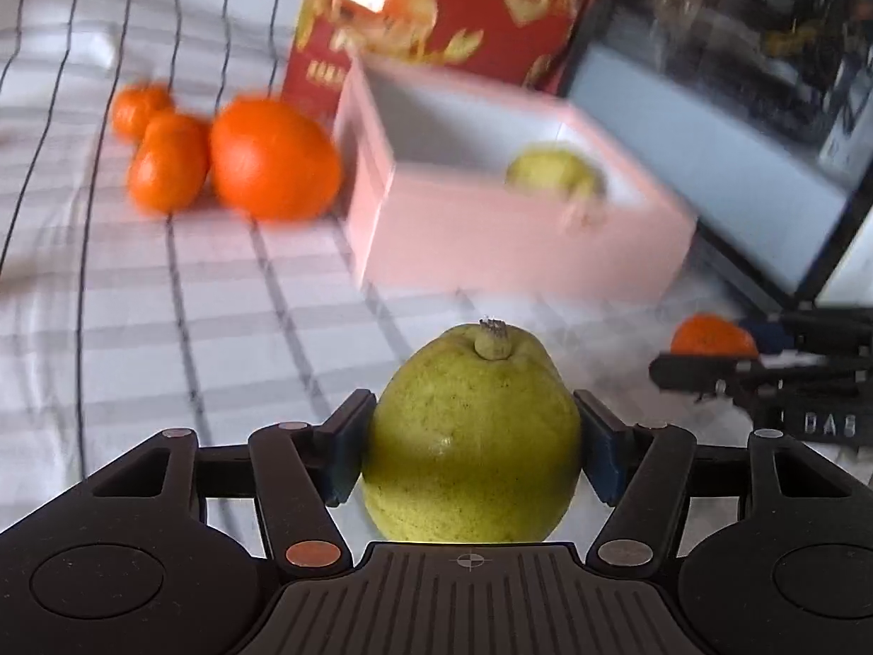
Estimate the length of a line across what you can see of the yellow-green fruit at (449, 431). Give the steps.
Actual size ~ 4.8 cm
Endpoints: (370, 430), (580, 433)
Apparent size = sqrt((580 - 370)**2 + (433 - 430)**2) = 210 px
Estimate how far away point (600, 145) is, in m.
0.408
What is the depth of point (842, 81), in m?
0.406
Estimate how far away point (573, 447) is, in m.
0.113
